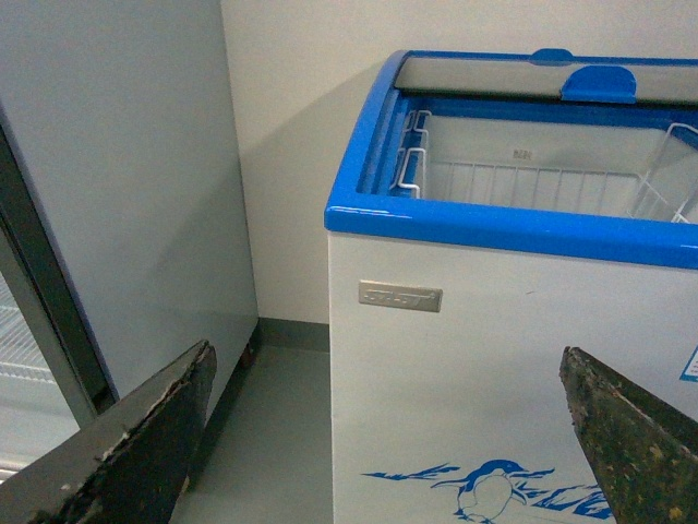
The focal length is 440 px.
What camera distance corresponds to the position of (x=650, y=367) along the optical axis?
36.2cm

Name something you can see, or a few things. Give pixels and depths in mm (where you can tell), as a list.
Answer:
- tall grey glass-door cabinet (99, 218)
- penguin decal (485, 492): 496 mm

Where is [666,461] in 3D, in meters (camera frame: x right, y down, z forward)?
(0.053, 0.032, 0.072)

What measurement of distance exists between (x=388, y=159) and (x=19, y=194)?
0.372 meters

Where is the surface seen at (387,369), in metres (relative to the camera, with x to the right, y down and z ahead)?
(0.037, 0.097, 0.418)

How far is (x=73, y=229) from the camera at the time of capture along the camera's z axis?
0.504 metres

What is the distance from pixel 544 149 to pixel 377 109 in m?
0.446

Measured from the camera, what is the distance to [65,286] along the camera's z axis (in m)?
0.505

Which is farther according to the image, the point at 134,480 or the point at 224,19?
the point at 224,19

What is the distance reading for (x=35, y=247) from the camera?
45.5 centimetres

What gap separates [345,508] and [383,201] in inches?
17.00

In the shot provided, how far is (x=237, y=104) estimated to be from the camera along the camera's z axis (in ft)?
2.901

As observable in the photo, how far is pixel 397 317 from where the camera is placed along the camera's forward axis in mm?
383

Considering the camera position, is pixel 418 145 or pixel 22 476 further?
pixel 418 145

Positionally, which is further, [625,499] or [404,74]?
[404,74]

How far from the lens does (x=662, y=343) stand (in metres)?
0.348

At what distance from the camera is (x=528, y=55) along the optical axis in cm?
74.8

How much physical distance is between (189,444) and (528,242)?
288 mm
